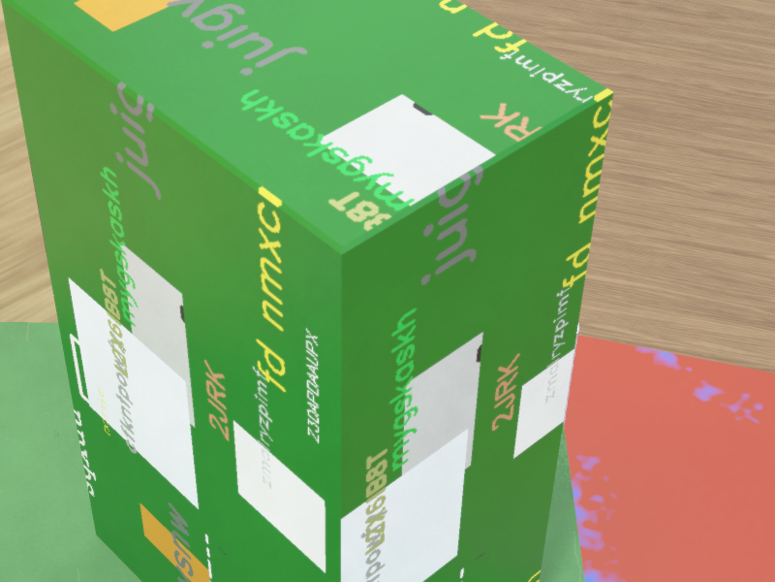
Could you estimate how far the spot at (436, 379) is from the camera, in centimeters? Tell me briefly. It's about 28.0 cm away.
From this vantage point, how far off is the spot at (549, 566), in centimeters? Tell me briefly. Its depth is about 39.8 cm.
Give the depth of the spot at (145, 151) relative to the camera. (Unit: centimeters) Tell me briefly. Depth: 27.2 cm.
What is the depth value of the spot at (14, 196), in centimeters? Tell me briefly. About 51.2 cm from the camera.
